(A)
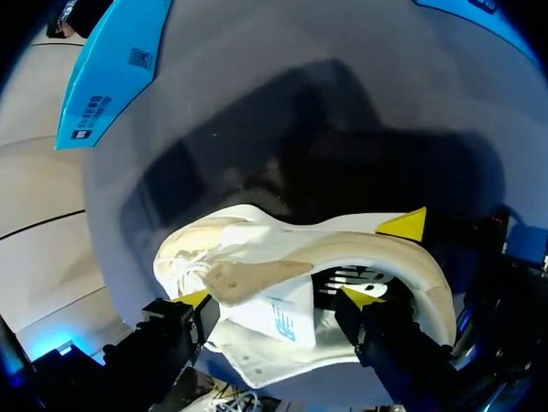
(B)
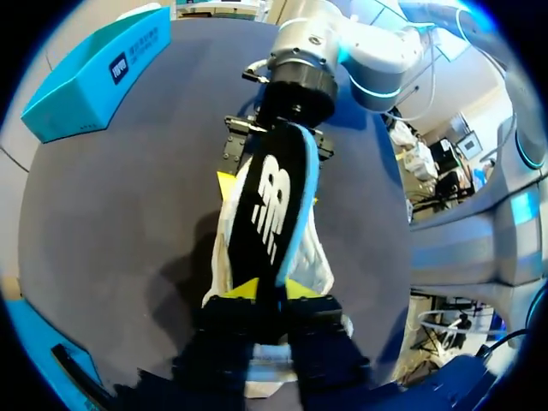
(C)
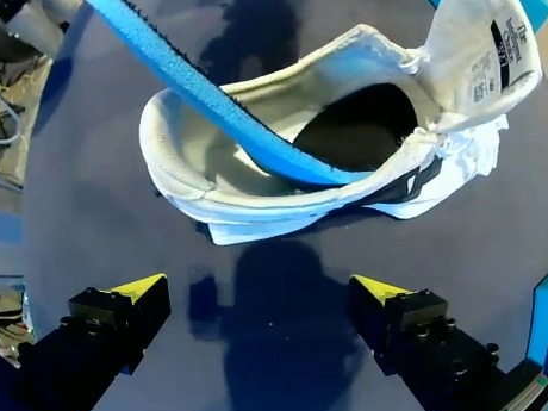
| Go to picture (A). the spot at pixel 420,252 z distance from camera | 8.9 cm |
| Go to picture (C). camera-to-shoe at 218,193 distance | 10.8 cm |
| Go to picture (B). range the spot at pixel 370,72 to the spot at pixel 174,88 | 34.7 cm |
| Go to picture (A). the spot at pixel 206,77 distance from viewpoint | 19.4 cm |
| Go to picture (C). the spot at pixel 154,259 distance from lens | 19.3 cm |
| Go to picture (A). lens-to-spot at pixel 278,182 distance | 18.3 cm |
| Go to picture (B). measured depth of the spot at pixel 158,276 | 18.6 cm |
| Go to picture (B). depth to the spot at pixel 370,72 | 18.2 cm |
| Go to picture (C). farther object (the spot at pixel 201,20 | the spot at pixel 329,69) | the spot at pixel 201,20 |
